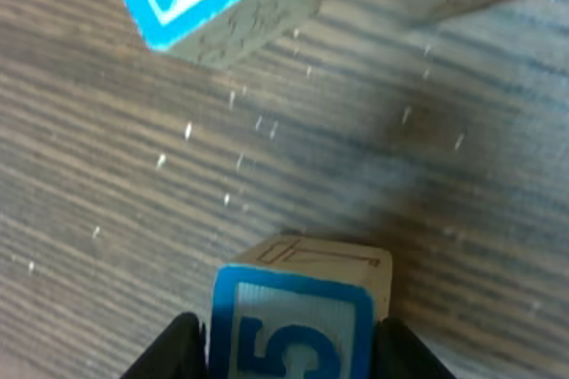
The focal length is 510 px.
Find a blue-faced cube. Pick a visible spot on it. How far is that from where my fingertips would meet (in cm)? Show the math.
Where the fingertips would meet: pixel (301, 342), depth ≈ 9.5 cm
Blue-faced cube: pixel (301, 297), depth ≈ 8.5 cm
Ahead = object depth - fingertip depth = 8.5 - 9.5 = -1.0 cm
Right of the fingertips ≈ 0.0 cm
Down from the fingertips ≈ -1.1 cm
Total distance = √(ahead² + right² + down²) = √((-1.0)² + 0.0² + (-1.1)²) = 1.5 cm
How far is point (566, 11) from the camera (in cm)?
10.7
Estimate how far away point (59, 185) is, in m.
0.141
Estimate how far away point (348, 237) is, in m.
0.120
